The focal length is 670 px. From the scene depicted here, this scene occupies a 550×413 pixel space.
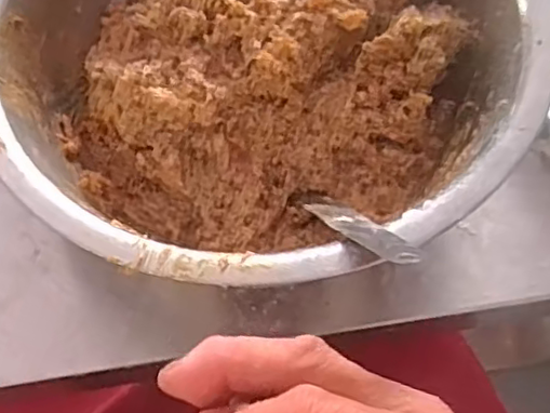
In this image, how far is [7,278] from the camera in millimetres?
350

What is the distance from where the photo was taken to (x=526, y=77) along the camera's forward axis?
31.1cm

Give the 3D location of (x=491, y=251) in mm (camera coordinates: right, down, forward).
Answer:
(111, 23, 359)

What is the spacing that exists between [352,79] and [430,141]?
5.7 cm

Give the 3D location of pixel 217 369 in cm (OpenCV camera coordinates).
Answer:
(-1.9, 5.2, 21.8)

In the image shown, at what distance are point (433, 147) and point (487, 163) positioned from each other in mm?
74

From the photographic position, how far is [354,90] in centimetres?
34.5

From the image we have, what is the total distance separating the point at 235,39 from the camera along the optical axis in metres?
0.346

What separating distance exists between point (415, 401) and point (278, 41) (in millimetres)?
193

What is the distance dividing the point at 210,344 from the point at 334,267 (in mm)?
67

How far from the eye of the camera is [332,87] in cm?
35.7

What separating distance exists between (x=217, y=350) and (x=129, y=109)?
0.152 m

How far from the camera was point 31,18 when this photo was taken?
35.7 centimetres

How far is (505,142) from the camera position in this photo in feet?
0.967

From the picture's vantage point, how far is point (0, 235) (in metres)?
0.363

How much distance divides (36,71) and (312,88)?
0.151 m

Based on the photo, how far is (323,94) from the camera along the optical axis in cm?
35.8

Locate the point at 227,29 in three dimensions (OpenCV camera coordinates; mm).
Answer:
(-26, -92, 344)
